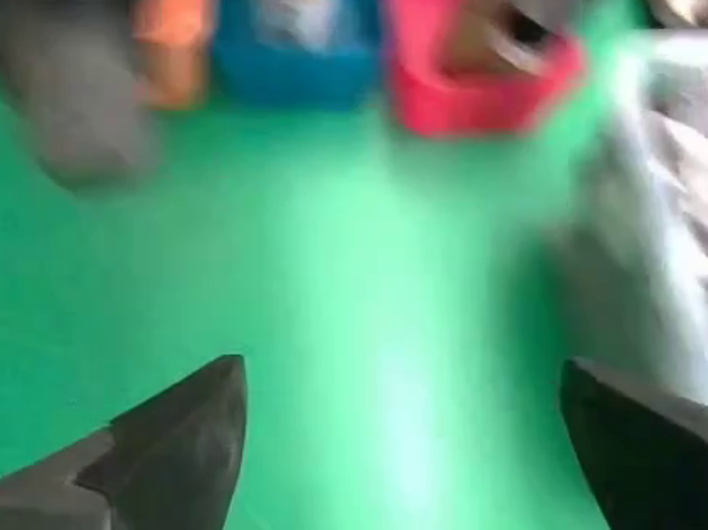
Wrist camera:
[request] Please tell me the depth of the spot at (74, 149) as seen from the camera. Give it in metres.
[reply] 0.142
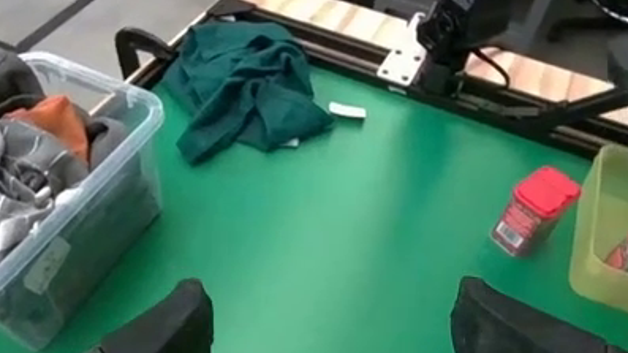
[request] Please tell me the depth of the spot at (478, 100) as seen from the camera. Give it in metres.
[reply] 0.749
